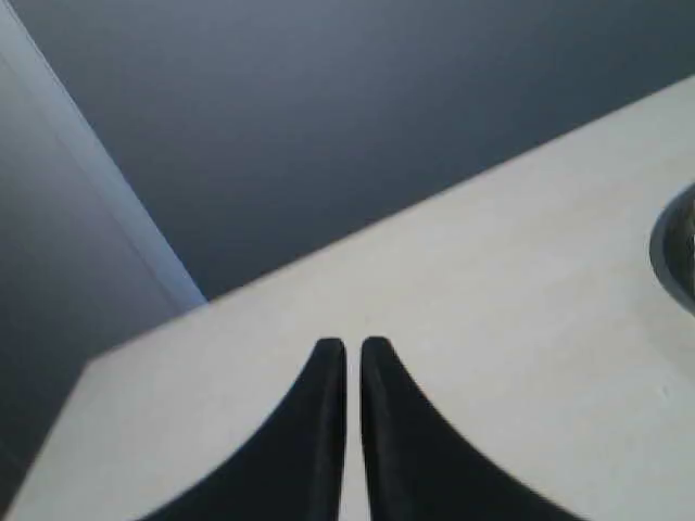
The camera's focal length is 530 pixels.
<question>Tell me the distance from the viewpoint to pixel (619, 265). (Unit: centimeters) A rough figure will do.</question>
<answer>45 cm</answer>
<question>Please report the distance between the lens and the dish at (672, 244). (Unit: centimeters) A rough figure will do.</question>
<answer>38 cm</answer>
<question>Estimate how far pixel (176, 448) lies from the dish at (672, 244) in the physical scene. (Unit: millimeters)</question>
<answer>462 mm</answer>
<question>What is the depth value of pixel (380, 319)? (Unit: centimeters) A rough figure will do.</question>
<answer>55 cm</answer>
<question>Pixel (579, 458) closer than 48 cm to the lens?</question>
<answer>Yes</answer>
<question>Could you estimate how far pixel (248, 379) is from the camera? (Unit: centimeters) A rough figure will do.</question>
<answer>57 cm</answer>
